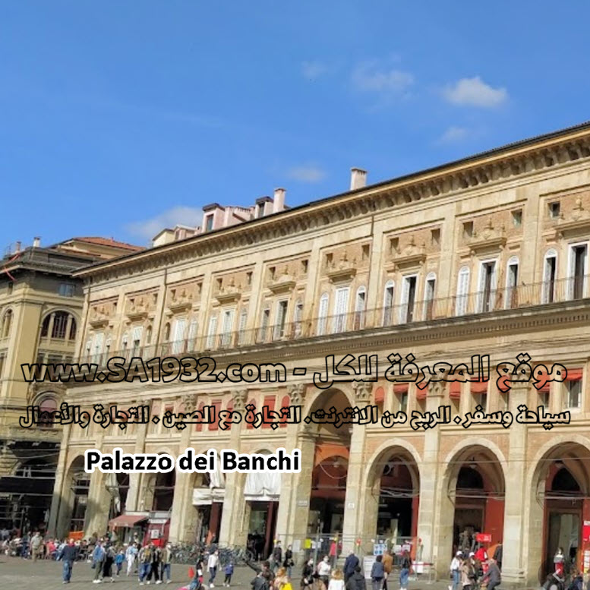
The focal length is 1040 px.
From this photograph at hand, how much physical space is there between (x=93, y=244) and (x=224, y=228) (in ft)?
92.6

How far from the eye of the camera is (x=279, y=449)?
146ft

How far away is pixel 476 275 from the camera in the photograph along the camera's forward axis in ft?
127

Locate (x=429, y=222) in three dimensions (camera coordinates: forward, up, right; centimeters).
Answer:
(4103, 288, 530)

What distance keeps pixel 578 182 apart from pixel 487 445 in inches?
379

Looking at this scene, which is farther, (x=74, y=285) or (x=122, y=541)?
(x=74, y=285)

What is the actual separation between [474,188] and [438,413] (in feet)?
28.4

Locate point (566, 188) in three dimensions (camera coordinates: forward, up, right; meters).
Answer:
(36.22, 3.70, 9.47)

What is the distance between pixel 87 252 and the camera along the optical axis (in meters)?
75.1

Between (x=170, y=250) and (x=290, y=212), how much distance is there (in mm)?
10411

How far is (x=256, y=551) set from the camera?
44406mm

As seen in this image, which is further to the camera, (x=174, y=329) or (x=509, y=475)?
(x=174, y=329)

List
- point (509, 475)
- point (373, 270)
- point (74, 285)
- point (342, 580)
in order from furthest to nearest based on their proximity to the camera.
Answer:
point (74, 285)
point (373, 270)
point (509, 475)
point (342, 580)

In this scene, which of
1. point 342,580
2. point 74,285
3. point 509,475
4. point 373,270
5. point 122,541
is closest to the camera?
point 342,580

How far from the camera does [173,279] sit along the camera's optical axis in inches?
2174

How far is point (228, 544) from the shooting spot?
44.6 m

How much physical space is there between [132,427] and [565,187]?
89.9 feet

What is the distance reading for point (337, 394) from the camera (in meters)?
43.7

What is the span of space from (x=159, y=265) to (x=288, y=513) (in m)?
18.9

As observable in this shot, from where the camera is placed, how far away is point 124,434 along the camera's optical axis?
54625 mm

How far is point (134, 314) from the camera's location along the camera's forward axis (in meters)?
57.5

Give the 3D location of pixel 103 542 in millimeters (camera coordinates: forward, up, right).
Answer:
(41156, -9798, -7574)
